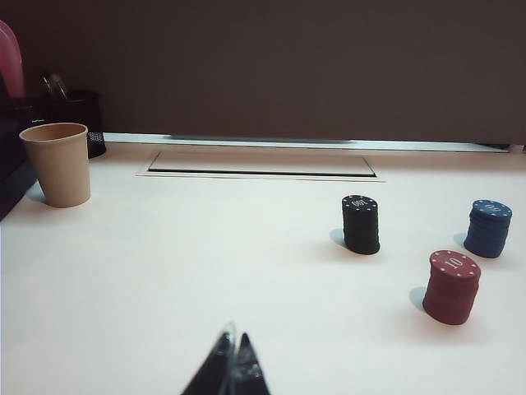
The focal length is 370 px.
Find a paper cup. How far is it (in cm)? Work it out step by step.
Pixel: (58, 163)
Edges: (53, 123), (58, 207)
Apparent span = sqrt((58 - 53)^2 + (207 - 123)^2) = 84 px
Real span: about 11.2 cm
Distance = focal length * real span / apparent span = 370 * 11.2 / 84 = 49.3 cm
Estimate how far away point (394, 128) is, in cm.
71.0
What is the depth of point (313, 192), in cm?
55.7
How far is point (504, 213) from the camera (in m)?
0.40
